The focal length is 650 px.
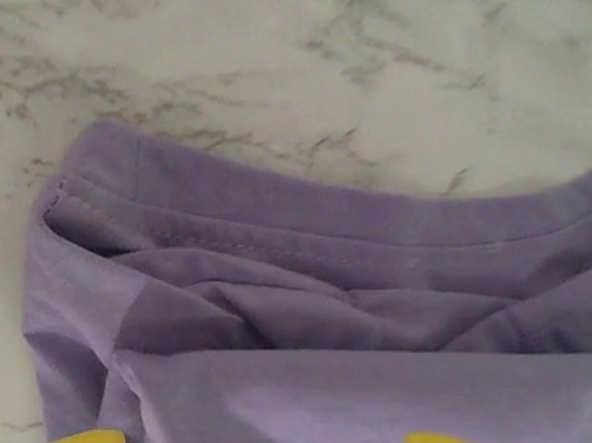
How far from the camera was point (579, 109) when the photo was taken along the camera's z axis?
0.215m

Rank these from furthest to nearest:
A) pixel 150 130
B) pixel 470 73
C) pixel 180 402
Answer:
pixel 470 73 → pixel 150 130 → pixel 180 402

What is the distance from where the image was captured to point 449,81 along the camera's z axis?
191 mm

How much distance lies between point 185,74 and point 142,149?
22mm

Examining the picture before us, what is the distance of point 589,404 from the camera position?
0.560 feet

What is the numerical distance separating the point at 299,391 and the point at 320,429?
10 mm

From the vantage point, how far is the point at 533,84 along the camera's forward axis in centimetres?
20.6

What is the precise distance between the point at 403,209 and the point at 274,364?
0.063 meters

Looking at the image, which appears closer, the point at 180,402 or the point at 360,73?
the point at 180,402

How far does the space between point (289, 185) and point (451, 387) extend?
63 mm

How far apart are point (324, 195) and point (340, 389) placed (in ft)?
0.169

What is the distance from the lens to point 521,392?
162 millimetres

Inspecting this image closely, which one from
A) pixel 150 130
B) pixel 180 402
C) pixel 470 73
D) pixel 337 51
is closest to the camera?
pixel 180 402

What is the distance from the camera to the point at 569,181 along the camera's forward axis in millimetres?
213

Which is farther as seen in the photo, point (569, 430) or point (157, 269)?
point (569, 430)

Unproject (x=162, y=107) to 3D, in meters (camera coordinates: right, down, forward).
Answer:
(-0.031, -0.026, 0.151)

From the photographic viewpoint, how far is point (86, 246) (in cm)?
13.8

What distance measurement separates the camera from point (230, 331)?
0.480 ft

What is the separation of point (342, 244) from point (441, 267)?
0.034 metres

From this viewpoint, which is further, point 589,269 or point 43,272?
point 589,269

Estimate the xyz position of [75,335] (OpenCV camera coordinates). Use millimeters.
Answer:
(-47, 24, 134)

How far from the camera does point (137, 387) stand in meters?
0.126

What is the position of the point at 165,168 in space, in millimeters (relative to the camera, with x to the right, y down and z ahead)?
(-30, -12, 148)
